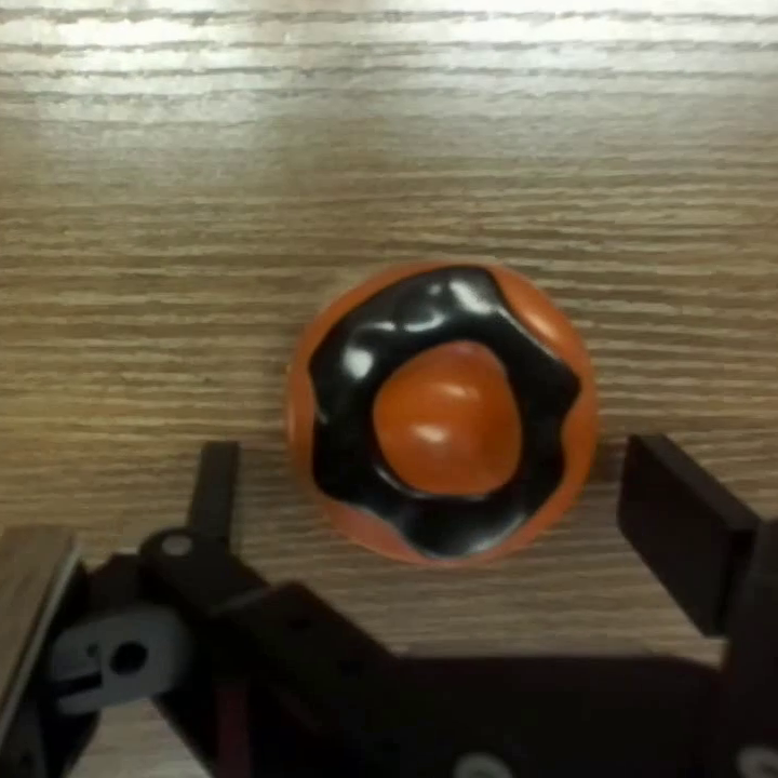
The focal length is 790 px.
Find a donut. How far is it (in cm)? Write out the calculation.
Position in the image: (444, 415)
Endpoints: (286, 414), (598, 414)
Apparent size = 598 - 286 = 312 px
Actual size ≈ 6.0 cm
Distance = focal length * actual size / apparent size = 790 * 6.0 / 312 = 15.2 cm
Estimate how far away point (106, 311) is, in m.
0.175
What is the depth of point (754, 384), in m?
0.172
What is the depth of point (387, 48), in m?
0.163
